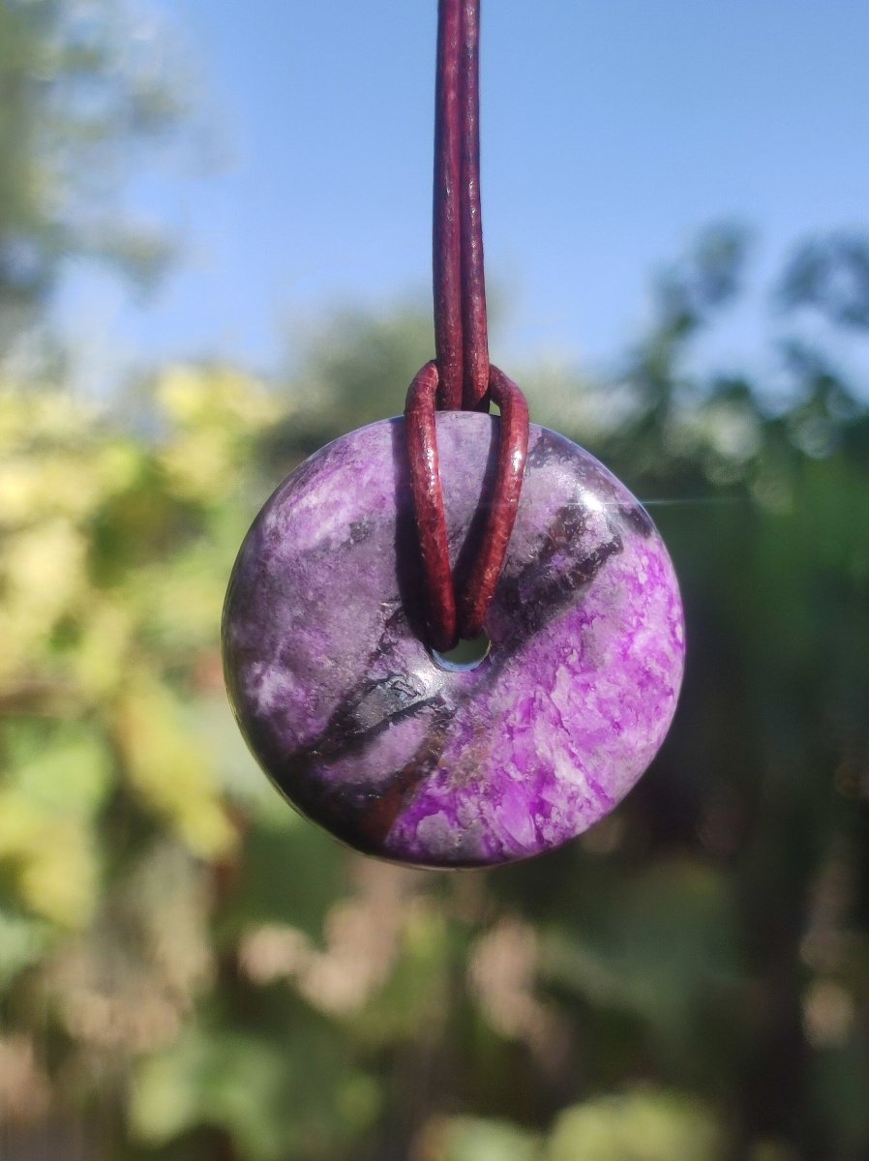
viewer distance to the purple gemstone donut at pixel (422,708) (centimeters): 10
